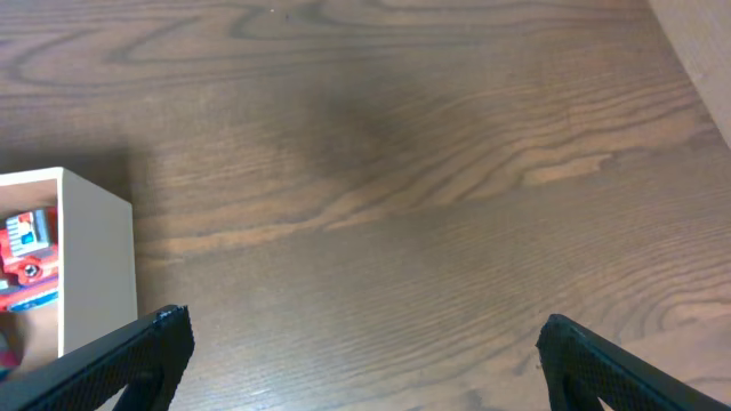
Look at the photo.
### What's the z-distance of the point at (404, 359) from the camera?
About 35 centimetres from the camera.

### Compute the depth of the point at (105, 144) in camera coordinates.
That's 39 centimetres.

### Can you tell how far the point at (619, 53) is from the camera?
Looks like 47 centimetres.

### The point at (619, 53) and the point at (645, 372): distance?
Somewhere around 54 centimetres.

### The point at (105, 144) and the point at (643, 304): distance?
59 centimetres

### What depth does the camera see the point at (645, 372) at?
7 centimetres, roughly.

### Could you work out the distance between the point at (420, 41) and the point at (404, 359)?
About 36 centimetres apart.

